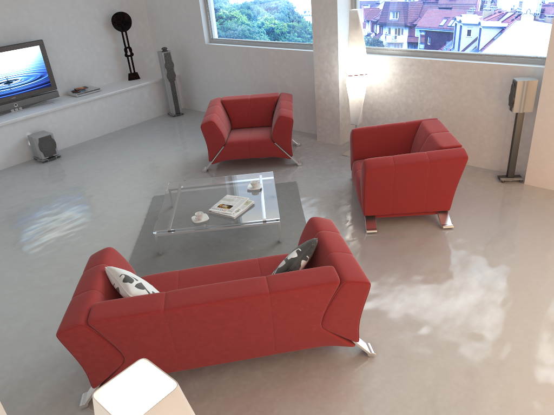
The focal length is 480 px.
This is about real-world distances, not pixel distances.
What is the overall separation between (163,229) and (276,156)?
2.16 m

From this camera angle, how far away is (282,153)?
606 cm

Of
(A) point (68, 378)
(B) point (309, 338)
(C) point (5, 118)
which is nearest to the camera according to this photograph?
(B) point (309, 338)

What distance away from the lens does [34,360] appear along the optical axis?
3.42 metres

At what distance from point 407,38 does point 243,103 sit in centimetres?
223

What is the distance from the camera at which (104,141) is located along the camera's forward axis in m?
7.65

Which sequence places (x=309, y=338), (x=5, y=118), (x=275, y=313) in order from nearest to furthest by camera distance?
(x=275, y=313) → (x=309, y=338) → (x=5, y=118)

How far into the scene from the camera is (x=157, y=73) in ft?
29.1

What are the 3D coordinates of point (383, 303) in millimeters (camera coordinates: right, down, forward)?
(814, 736, 3657)

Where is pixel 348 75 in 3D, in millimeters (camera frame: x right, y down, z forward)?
(862, -1585, 5772)

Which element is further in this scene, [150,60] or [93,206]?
[150,60]

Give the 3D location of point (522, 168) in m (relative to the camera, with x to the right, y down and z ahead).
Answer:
(2.73, -0.43, 5.35)

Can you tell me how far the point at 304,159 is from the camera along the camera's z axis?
20.7ft

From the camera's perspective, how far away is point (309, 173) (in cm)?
592

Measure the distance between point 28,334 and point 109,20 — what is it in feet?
20.3

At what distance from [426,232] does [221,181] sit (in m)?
2.19

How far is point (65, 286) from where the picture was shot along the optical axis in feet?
13.8

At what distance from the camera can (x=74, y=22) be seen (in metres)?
7.74

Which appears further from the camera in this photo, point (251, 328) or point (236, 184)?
point (236, 184)

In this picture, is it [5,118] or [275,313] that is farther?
[5,118]

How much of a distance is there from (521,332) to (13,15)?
7652 mm

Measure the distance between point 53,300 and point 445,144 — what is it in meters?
3.73

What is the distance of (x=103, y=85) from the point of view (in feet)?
27.3
